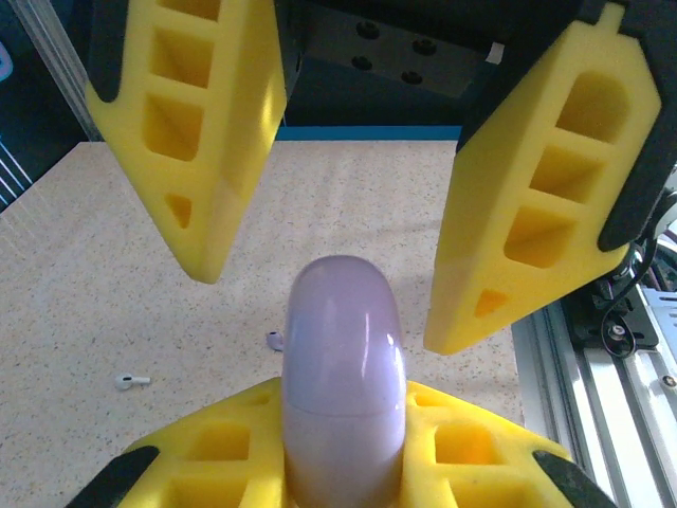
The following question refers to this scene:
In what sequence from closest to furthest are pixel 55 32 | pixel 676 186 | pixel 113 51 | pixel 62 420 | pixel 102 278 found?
1. pixel 113 51
2. pixel 676 186
3. pixel 62 420
4. pixel 102 278
5. pixel 55 32

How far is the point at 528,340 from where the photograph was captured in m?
0.391

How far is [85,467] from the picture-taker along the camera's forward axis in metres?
0.335

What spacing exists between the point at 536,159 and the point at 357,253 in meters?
0.409

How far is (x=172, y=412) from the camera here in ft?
1.187

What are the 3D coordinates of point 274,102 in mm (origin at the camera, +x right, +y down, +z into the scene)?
(-16, -38, 103)

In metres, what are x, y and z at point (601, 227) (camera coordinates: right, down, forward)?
(0.046, -0.005, 0.071)

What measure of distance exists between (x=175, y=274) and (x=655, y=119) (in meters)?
0.484

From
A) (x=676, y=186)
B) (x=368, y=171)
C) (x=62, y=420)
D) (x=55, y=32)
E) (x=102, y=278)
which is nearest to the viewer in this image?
(x=676, y=186)

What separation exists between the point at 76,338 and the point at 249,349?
0.626 ft

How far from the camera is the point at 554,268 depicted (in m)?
0.073

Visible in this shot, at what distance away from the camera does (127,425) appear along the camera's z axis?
357 mm

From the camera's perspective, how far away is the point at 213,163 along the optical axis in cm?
7.2

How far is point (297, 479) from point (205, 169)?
5.3cm

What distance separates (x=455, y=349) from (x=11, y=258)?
25.13 inches

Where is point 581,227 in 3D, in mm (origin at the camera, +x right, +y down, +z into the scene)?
(42, -5, 71)

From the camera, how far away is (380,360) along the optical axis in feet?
0.199

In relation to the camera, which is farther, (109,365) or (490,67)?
(490,67)

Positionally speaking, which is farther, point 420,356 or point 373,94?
point 373,94

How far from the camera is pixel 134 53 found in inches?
2.71

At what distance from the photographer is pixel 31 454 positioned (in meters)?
0.347

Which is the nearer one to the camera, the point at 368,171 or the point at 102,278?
the point at 102,278

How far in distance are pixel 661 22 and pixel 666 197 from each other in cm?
32.2
